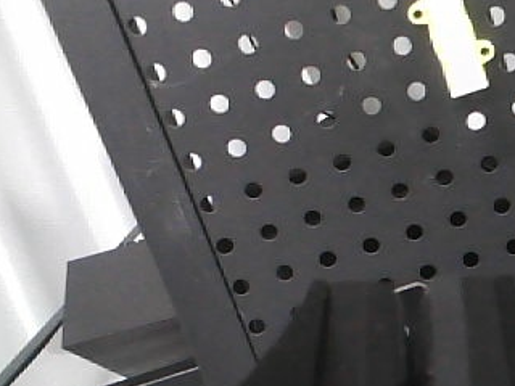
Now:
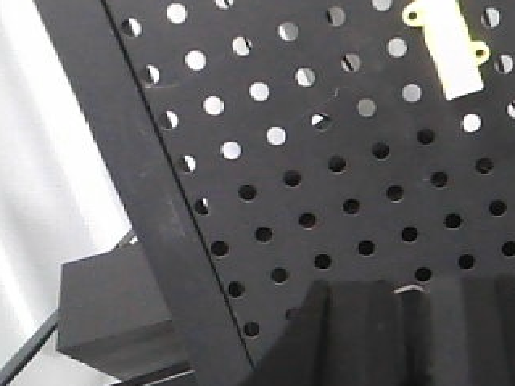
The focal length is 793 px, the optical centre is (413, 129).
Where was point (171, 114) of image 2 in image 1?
[177, 113]
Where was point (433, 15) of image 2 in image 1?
[438, 13]
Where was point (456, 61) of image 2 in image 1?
[461, 60]
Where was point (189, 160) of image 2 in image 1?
[194, 157]
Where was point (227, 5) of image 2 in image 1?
[233, 4]
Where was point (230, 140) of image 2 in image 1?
[236, 138]
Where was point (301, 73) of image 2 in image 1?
[307, 71]
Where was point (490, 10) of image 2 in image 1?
[494, 8]
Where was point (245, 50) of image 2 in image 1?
[250, 49]
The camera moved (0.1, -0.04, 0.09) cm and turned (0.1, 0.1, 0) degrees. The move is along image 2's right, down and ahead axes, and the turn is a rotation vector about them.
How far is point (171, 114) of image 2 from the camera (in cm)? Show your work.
Same point in image 1: (177, 113)
Lens distortion: small
With the camera's turn undone = (177, 113) rotated by (-0.1, -0.1, 0) degrees = (176, 114)
Shift in x = 176 - 171 = 5 px, too small to triangulate
Depth by eye: about 26.1 cm
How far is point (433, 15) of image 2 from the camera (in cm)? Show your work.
Same point in image 1: (438, 13)
Lens distortion: small
With the camera's turn undone = (438, 13) rotated by (-0.1, -0.1, 0) degrees = (437, 14)
Shift in x = 437 - 433 = 4 px, too small to triangulate
Depth by eye: about 23.8 cm
